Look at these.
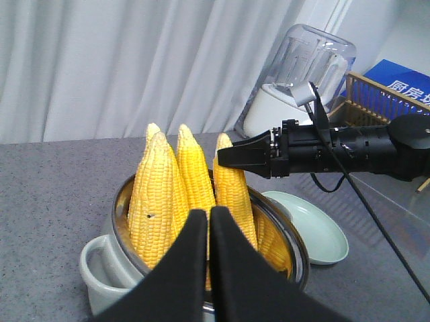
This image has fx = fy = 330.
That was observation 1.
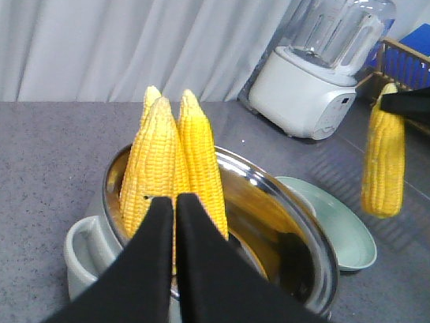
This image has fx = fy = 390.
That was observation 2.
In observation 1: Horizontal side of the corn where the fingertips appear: right
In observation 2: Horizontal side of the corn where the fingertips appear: left
